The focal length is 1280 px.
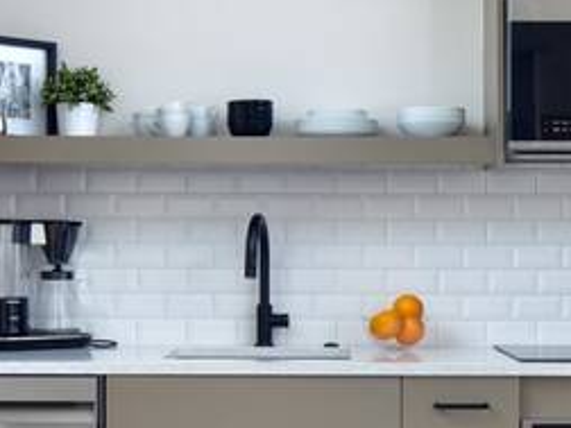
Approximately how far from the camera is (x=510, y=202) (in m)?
4.00

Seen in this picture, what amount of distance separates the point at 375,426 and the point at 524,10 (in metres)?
1.24

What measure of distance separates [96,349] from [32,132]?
0.69 meters

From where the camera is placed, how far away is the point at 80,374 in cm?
335

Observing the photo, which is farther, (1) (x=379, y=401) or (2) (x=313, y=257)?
(2) (x=313, y=257)

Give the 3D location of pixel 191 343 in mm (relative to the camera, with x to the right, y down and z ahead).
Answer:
(-294, 405, 4007)

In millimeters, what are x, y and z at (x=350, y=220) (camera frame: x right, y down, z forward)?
(203, 22, 4016)

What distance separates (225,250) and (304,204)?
11.3 inches

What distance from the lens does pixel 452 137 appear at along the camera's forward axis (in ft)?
12.3

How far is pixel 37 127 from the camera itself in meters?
3.94

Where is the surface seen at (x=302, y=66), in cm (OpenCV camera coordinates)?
(5, -46, 402)

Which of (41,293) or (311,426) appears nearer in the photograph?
(311,426)

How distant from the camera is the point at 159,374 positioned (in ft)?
11.0

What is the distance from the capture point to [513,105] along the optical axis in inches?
142

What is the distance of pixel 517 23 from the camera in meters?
3.61

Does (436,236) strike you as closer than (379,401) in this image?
No

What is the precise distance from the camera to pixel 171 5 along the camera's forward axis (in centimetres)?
405

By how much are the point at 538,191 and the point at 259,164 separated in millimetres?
921

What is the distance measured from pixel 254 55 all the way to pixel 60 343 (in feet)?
3.54

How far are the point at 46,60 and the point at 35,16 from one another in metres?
0.17

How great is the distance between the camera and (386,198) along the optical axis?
4023 millimetres
